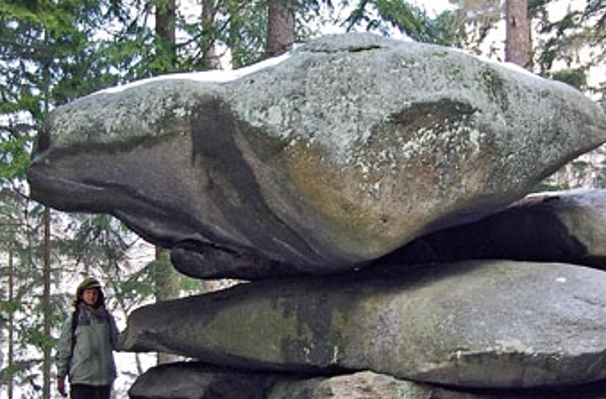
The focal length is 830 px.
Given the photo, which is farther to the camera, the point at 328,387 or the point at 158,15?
the point at 158,15

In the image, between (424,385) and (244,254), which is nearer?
(424,385)

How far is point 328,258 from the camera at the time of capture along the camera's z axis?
8.53 m

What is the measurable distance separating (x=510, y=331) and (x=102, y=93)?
4.91 metres

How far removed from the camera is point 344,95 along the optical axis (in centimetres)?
785

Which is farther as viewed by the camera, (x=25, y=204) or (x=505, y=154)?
(x=25, y=204)

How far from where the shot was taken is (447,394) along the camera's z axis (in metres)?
8.07

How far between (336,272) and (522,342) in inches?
94.3

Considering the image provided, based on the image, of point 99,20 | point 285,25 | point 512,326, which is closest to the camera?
point 512,326

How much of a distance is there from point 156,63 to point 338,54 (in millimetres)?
6164

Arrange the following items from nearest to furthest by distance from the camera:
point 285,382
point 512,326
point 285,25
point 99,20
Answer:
point 512,326, point 285,382, point 285,25, point 99,20

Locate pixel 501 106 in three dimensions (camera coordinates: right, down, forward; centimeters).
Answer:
(193, -90, 811)

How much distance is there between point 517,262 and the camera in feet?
29.0

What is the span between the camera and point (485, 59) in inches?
328

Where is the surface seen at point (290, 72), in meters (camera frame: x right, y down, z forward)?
(-0.12, -1.21, 8.06)

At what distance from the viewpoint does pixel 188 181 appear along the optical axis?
8882mm

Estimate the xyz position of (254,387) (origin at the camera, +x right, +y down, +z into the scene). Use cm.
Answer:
(-55, 216, 950)

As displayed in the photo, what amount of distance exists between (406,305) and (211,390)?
2.58 metres

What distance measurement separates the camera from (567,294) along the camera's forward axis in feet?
26.4

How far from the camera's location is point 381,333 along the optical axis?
835cm

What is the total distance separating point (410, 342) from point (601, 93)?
13.6 m

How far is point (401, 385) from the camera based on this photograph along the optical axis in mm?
7982

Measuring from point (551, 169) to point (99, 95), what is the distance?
4.84 metres
